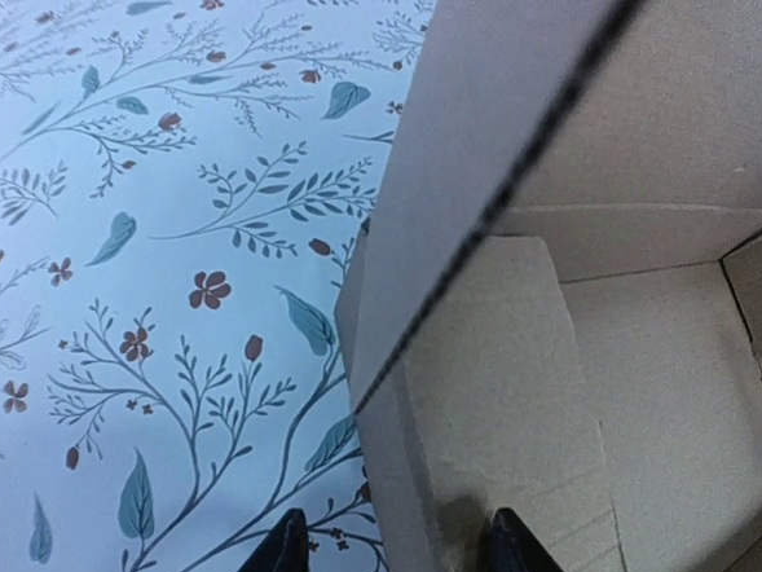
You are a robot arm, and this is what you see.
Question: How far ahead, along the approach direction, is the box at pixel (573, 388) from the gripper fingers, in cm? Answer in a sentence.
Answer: Along where the gripper points, the separation between its tips and the box at pixel (573, 388) is 3.1 cm.

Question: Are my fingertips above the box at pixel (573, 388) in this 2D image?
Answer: No.

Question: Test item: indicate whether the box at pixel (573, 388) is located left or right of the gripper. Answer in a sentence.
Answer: From the hand's current position, the box at pixel (573, 388) is to the right.

